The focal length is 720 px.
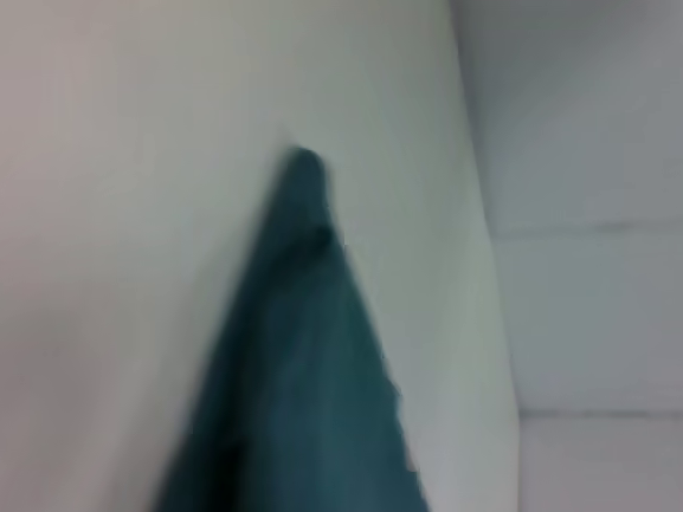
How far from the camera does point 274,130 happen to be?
32.6 cm

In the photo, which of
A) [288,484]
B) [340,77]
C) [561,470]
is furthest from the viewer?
[561,470]

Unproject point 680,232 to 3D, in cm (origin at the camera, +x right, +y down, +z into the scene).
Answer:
(45.6, -3.2, 98.4)

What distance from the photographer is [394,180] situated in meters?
0.534

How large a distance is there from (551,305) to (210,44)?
92.7cm

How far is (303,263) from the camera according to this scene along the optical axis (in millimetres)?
296

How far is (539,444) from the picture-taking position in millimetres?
1216

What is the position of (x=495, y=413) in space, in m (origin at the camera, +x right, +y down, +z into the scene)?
(0.206, 0.212, 0.970)

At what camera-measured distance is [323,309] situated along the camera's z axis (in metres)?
0.278

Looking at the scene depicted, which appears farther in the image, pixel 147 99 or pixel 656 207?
pixel 656 207

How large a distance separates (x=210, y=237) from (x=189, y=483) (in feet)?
0.278

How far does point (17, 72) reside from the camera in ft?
0.577

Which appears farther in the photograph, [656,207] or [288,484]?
[656,207]

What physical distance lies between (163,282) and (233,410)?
0.051 meters

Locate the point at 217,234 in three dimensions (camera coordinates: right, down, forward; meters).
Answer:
(-0.046, -0.008, 0.264)

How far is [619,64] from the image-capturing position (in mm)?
870

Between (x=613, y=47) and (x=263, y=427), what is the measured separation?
781mm

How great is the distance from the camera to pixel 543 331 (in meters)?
1.145

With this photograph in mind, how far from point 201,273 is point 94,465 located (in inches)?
3.19

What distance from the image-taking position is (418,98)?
2.133ft

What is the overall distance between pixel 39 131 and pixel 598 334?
1.065 m

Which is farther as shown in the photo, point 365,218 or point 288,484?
point 365,218

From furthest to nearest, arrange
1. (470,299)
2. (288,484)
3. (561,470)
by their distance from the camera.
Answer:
1. (561,470)
2. (470,299)
3. (288,484)
